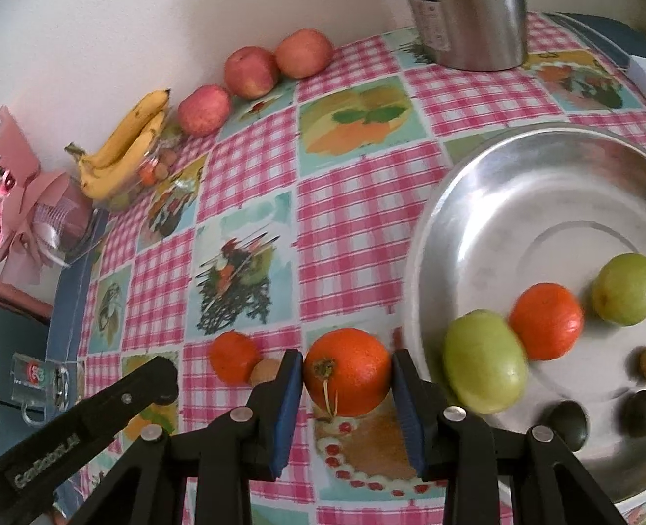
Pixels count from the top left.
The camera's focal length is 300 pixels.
I'd like the distance from the camera to the small brown fruit at (264, 371). Use metres. A rough figure will do.
About 0.18 metres from the camera.
What is the depth value of the round steel tray at (565, 174)? Use metres. A rough figure will do.
Estimated at 0.15 metres.
Relative to the camera, is the point at (126, 350) nearer than the point at (298, 391)? (yes/no)
no
So how far away from us is the point at (358, 426) in this picture? Use metres. A rough figure will do.
Roughly 0.16 metres from the viewpoint.
